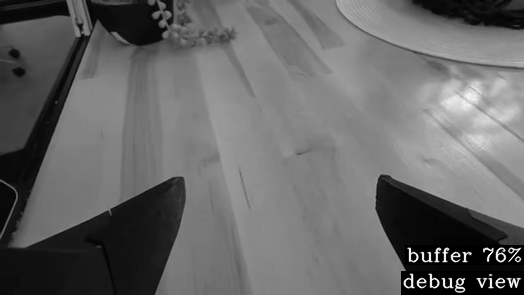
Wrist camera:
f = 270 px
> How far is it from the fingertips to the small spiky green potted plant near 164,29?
307 millimetres
